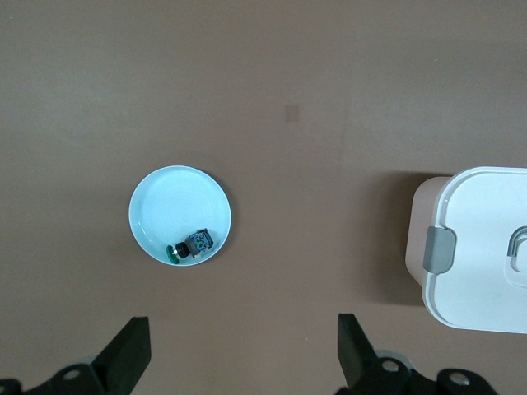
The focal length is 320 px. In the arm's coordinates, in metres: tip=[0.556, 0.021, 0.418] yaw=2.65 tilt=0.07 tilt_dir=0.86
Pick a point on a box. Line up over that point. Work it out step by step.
Box: at (486, 248)
Where the gripper would land: (264, 198)
Error right in the picture ≈ 0.312 m
Error up in the picture ≈ -0.054 m
Picture right, in the arm's axes = (cos(yaw), sin(yaw)) = (cos(2.65), sin(2.65)) = (-0.882, 0.472)
Picture up, in the arm's axes = (-sin(yaw), cos(yaw)) = (-0.472, -0.882)
Move = error right × picture right + error up × picture up = 0.312 × (-0.882, 0.472) + (-0.054) × (-0.472, -0.882) = (-0.250, 0.195) m
Target = tip + move = (0.556, 0.021) + (-0.250, 0.195) = (0.306, 0.216) m
Distance to move = √((-0.250)² + 0.195²) = 0.317 m
Already lined up (within 0.02 m)? 0.317 ≥ 0.02, so no
